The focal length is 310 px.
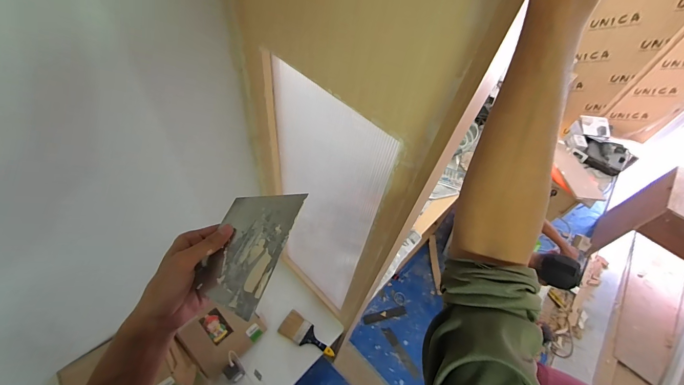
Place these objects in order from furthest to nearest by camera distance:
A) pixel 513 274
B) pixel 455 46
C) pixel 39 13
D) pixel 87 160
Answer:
1. pixel 87 160
2. pixel 39 13
3. pixel 455 46
4. pixel 513 274

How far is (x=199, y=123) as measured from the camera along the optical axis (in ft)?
2.833

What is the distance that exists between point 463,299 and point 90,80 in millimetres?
734

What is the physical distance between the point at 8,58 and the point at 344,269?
954 millimetres

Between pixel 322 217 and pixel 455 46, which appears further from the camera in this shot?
pixel 322 217

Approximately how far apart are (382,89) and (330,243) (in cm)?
68.3

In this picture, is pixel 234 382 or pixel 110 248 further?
pixel 234 382

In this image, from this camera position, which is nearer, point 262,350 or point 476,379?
point 476,379

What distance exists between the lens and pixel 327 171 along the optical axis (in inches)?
31.29

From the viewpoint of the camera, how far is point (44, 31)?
0.478 meters

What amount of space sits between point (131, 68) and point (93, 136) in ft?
0.536

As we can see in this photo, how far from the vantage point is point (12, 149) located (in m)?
0.513

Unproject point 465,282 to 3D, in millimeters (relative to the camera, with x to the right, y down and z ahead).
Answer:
(112, 82, 277)

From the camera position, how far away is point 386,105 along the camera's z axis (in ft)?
1.580

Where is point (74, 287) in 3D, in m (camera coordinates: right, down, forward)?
(-0.647, 0.231, 0.738)

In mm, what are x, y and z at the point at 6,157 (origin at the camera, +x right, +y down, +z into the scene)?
(-564, -58, 513)

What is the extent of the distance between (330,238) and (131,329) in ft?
2.411

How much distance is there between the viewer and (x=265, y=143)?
885mm

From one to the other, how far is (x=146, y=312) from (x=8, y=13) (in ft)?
1.575

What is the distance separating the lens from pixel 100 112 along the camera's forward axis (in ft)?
2.068

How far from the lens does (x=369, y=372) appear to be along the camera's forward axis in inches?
83.22

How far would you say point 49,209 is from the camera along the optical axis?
2.043 ft

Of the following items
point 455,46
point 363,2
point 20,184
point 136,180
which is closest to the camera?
point 455,46
